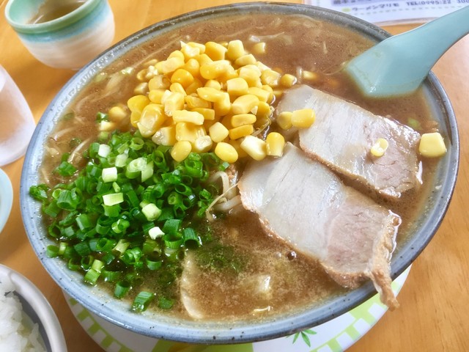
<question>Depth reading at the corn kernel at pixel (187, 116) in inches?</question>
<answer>In this image, the depth of the corn kernel at pixel (187, 116) is roughly 10.4 inches.</answer>
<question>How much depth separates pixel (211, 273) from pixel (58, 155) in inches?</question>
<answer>Measured from the camera, pixel (58, 155) sits behind pixel (211, 273) by 1.6 inches.</answer>
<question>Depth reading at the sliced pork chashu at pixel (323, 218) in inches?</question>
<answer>From the viewpoint of this photo, the sliced pork chashu at pixel (323, 218) is 9.7 inches away.</answer>
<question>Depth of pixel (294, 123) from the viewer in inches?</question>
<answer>From the viewpoint of this photo, pixel (294, 123) is 10.7 inches away.</answer>
